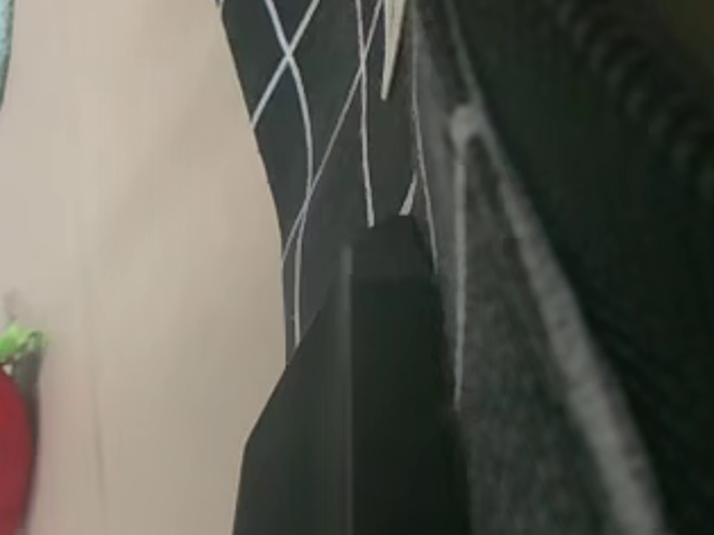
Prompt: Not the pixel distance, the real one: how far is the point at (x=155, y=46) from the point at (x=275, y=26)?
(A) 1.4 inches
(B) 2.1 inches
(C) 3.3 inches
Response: (C)

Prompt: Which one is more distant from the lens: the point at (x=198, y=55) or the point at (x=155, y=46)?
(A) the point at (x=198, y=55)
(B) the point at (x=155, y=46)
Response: (B)

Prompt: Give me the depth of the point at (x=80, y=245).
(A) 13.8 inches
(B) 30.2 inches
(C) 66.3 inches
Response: (A)

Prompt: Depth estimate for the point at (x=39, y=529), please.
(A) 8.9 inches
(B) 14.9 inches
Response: (B)

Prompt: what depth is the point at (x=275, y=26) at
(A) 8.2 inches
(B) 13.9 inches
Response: (A)

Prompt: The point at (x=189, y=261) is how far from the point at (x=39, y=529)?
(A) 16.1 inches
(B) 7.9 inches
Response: (B)

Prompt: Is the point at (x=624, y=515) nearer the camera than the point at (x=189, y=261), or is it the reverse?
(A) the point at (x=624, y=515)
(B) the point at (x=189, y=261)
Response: (A)

